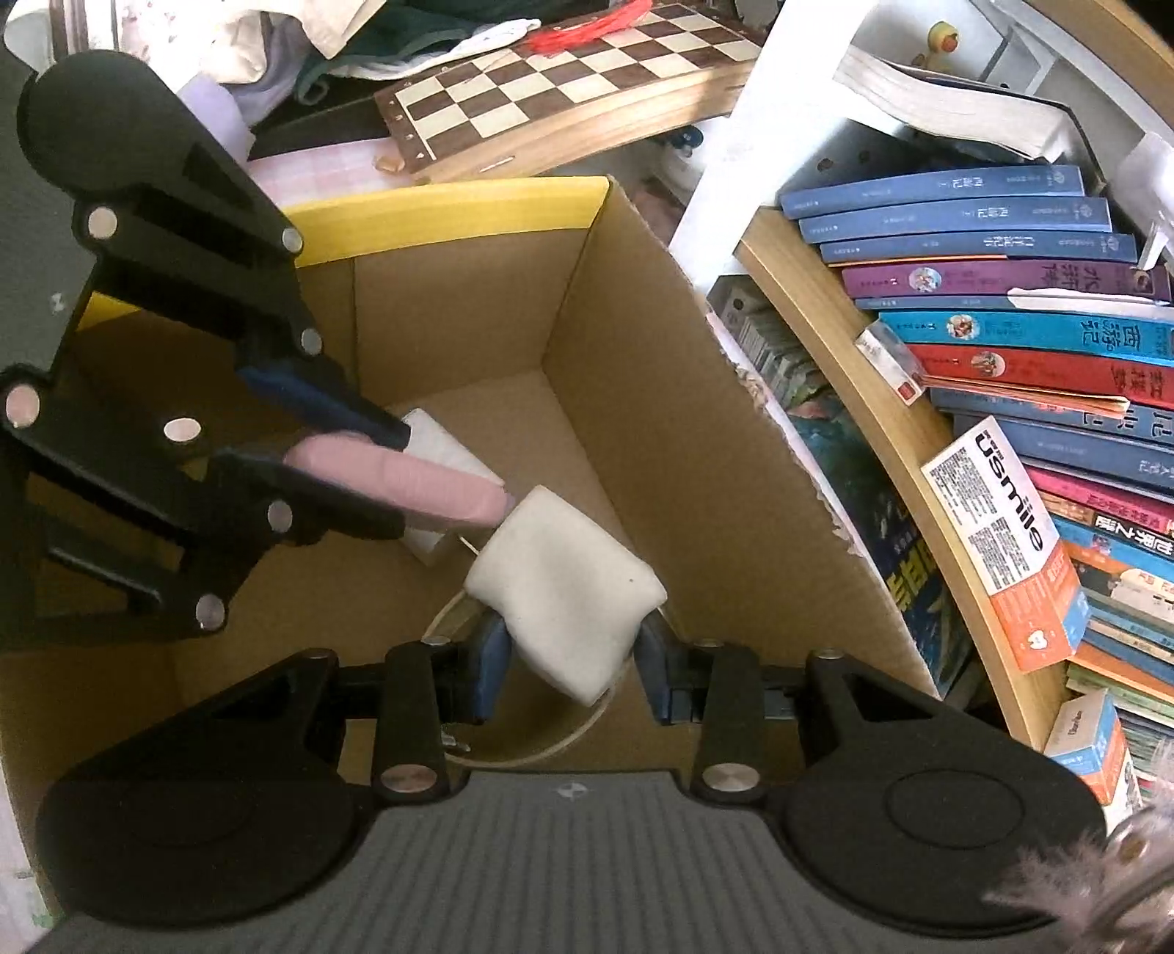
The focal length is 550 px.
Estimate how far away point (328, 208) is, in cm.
14.4
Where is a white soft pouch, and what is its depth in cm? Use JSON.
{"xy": [572, 597], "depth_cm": 13.8}
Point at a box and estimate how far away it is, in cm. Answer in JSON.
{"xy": [980, 481], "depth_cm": 23.6}
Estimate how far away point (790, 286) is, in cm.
32.2
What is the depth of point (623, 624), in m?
0.134
